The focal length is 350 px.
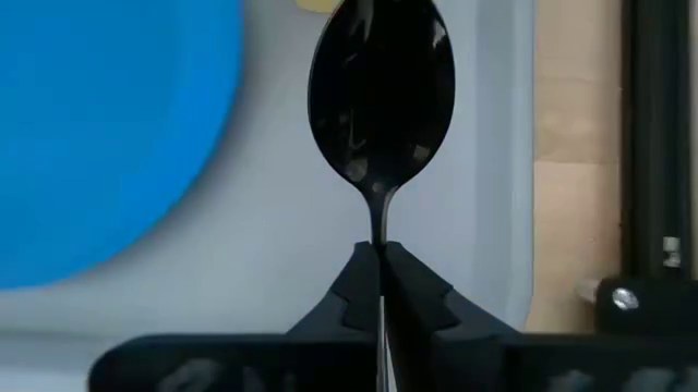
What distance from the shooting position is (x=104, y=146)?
0.21 meters

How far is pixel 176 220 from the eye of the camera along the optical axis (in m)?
0.20

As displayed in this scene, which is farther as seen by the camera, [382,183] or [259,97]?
[259,97]

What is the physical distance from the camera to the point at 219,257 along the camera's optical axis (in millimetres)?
200

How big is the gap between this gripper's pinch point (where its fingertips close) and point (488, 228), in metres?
0.10

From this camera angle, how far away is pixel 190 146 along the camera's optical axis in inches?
7.58

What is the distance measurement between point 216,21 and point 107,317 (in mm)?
179

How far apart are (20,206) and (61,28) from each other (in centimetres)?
11.0

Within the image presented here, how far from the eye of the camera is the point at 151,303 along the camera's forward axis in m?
0.20

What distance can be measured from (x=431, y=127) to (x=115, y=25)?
0.726 feet

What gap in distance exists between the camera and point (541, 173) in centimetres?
19.1

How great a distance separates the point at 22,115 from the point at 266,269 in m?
0.17

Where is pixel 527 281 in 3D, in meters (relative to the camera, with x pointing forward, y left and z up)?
(0.185, -0.094, -0.046)

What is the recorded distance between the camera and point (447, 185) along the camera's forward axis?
195mm

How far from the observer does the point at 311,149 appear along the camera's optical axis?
204mm

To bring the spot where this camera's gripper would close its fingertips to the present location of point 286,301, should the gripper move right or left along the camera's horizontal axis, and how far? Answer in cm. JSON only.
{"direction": "left", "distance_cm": 4.5}

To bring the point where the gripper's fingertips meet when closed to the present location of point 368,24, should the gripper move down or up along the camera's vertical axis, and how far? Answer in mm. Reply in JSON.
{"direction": "up", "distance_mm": 62}

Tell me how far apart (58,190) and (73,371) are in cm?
10.3

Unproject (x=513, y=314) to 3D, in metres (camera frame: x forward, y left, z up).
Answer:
(0.183, -0.085, -0.062)

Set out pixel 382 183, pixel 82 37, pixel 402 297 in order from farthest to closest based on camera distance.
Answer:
pixel 82 37 → pixel 382 183 → pixel 402 297

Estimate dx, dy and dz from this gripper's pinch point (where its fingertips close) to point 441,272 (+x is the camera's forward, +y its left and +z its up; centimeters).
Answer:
(8.0, -3.9, -2.3)

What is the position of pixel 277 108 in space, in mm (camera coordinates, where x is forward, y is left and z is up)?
(207, 41, 50)

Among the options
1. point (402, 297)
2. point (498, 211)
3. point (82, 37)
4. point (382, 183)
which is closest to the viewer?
point (402, 297)

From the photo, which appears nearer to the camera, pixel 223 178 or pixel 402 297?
pixel 402 297

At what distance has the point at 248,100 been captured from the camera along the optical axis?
0.21 metres

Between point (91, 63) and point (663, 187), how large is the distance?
13.06 inches
